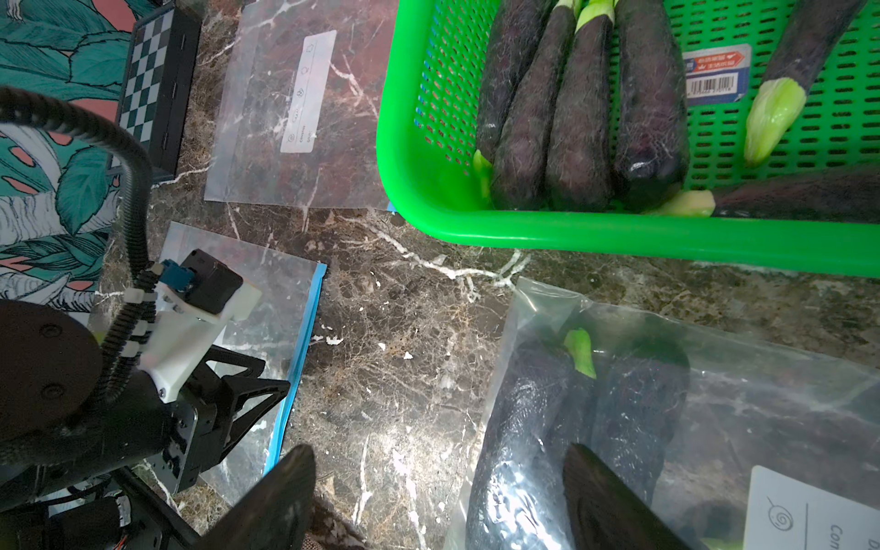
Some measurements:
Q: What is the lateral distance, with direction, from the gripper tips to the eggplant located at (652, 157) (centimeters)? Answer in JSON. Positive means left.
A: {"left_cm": -12.0}
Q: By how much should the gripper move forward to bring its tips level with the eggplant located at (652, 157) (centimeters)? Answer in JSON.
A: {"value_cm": 12.2}
